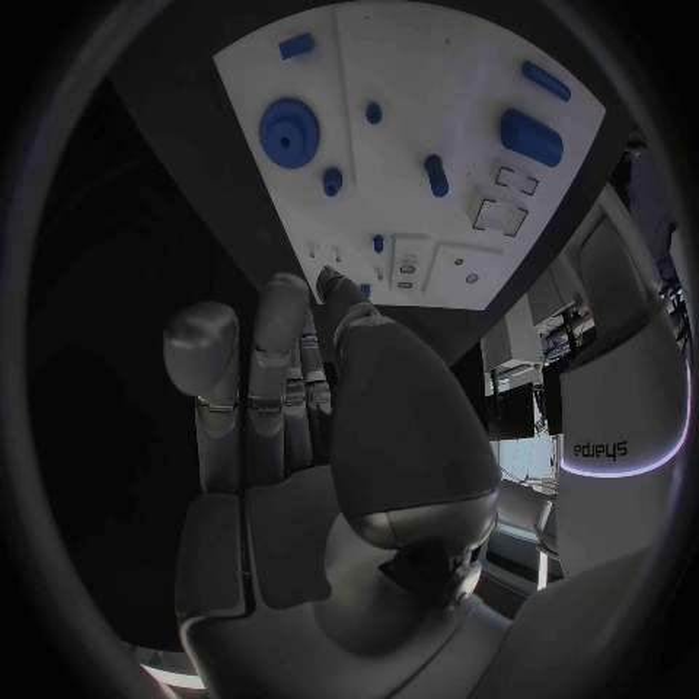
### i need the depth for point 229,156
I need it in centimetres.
~16.5 cm

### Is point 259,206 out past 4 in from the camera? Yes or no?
yes

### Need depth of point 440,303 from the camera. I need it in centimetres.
~37.3 cm

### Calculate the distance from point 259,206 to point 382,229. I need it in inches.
~6.8 in

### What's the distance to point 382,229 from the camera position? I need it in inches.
~9.8 in

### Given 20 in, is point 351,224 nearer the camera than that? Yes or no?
yes

